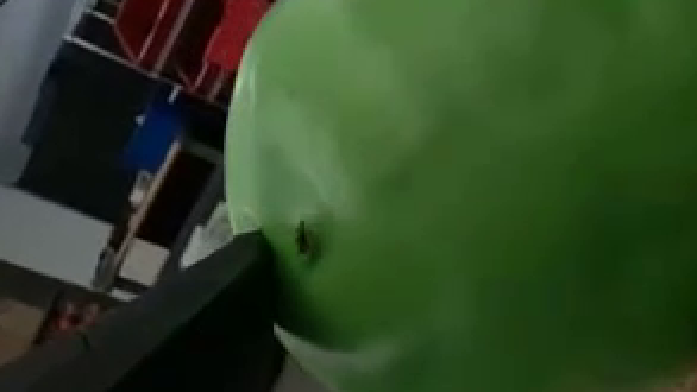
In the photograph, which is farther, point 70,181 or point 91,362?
point 70,181

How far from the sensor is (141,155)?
5.328 metres

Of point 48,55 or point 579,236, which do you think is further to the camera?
point 48,55

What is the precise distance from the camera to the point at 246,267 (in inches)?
3.74

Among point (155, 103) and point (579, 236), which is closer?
point (579, 236)

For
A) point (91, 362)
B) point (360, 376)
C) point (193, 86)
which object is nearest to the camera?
point (91, 362)

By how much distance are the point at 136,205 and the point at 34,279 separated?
0.873 metres

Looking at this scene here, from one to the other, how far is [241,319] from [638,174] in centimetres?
4.8

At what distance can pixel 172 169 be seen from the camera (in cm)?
531.6

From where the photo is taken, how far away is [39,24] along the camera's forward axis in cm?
523.1

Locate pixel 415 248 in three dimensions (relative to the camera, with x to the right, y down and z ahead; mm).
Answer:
(8, 6, 88)

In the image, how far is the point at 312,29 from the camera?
0.314 ft

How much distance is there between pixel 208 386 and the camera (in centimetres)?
8.5

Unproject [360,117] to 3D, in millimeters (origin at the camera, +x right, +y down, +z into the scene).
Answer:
(2, -9, 89)

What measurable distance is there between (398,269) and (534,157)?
2.0 cm

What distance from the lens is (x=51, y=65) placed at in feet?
17.290

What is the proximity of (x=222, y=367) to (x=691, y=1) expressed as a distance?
68 mm

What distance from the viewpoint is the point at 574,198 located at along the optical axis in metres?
0.083

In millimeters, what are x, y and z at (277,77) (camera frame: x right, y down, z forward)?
(-9, -15, 98)

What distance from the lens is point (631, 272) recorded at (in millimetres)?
86

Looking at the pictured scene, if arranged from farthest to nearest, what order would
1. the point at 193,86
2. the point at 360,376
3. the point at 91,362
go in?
the point at 193,86
the point at 360,376
the point at 91,362
